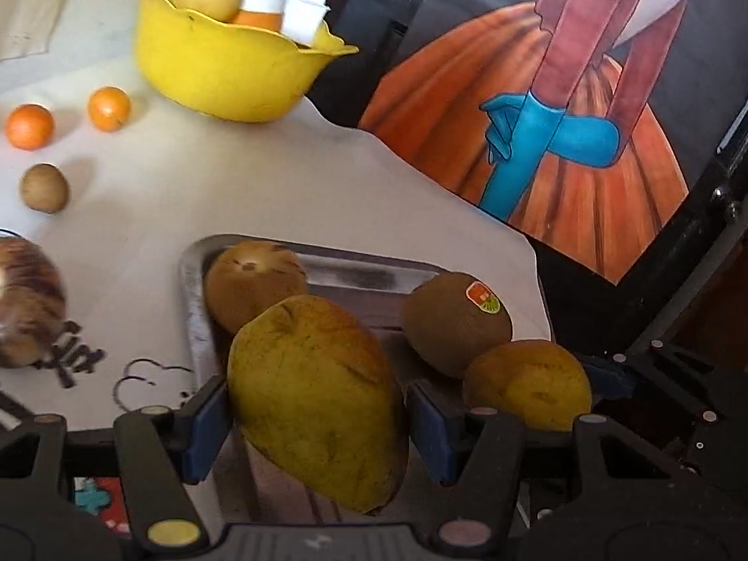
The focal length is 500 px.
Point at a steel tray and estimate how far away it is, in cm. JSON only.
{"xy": [362, 266], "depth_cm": 31.5}
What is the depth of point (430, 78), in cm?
72.4
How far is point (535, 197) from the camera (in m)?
0.798
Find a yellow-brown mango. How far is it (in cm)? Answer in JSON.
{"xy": [320, 402], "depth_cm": 12.5}
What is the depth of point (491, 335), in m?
0.255
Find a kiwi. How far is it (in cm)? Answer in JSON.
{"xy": [455, 323], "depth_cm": 25.6}
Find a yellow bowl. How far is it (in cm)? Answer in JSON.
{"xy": [235, 73], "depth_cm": 37.2}
